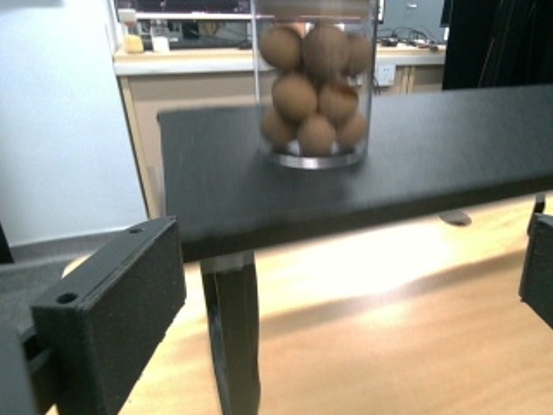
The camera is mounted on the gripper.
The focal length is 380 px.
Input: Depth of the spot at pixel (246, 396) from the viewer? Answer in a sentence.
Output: The spot at pixel (246, 396) has a depth from the camera of 156 mm.
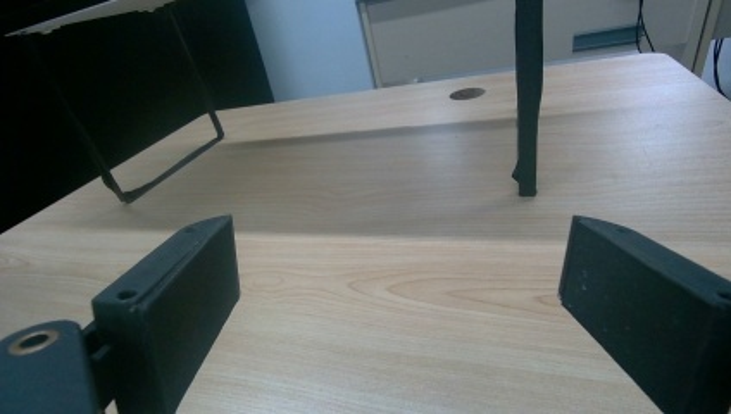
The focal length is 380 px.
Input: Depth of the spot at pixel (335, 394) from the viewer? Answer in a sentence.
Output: The spot at pixel (335, 394) has a depth from the camera of 172 mm.
